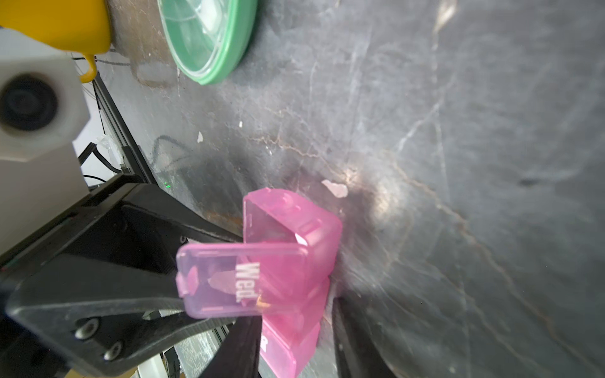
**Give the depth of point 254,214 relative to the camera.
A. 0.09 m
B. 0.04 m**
A. 0.09 m

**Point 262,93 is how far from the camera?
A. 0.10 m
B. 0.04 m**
A. 0.10 m

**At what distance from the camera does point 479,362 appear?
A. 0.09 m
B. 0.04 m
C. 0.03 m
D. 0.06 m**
D. 0.06 m

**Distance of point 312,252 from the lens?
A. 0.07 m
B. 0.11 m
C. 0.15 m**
A. 0.07 m

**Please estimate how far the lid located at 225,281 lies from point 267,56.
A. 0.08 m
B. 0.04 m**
A. 0.08 m

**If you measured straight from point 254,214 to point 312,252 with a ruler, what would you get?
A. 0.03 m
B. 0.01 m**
A. 0.03 m

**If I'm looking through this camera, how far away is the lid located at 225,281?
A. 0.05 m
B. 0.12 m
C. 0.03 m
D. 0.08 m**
D. 0.08 m

